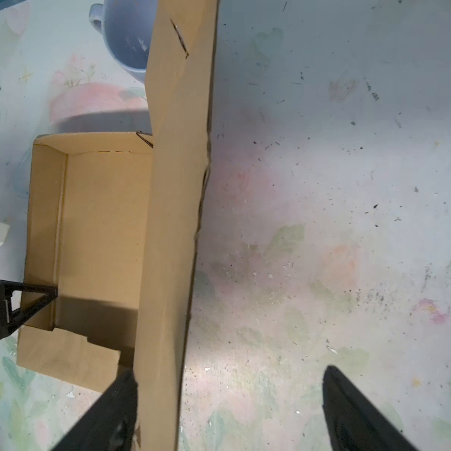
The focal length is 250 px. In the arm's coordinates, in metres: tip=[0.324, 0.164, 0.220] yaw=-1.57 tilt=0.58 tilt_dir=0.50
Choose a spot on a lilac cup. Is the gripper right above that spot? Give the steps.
Lilac cup: at (128, 39)
Where the gripper would land: (279, 288)
Gap right in the picture ~ -0.165 m
Gap up in the picture ~ 0.269 m
Picture right, in the arm's axes = (cos(yaw), sin(yaw)) = (cos(-1.57), sin(-1.57)) = (0.001, -1.000)
Picture up, in the arm's axes = (-sin(yaw), cos(yaw)) = (1.000, 0.001)
Move = gap right * picture right + gap up * picture up = -0.165 * (0.001, -1.000) + 0.269 * (1.000, 0.001) = (0.269, 0.165) m
Target = tip + move = (0.324, 0.164) + (0.269, 0.165) = (0.593, 0.329) m
Distance to move = sqrt(0.269**2 + 0.165**2) = 0.316 m
Lined up (within 0.02 m)? 0.316 >= 0.02, so no
